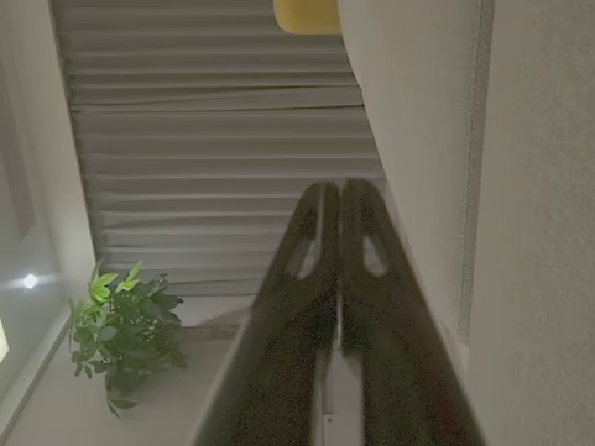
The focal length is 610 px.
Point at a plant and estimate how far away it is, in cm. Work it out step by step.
Pixel: (128, 323)
Edges: (74, 343), (177, 336)
Size in the image = √((177 − 74)² + (343 − 336)²) = 103 px
True size ≈ 58.1 cm
Distance = focal length × true size ÷ size in the image = 610 × 58.1 ÷ 103 = 344.1 cm
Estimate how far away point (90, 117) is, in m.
3.92
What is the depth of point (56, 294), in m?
4.29
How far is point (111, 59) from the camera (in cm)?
378.0
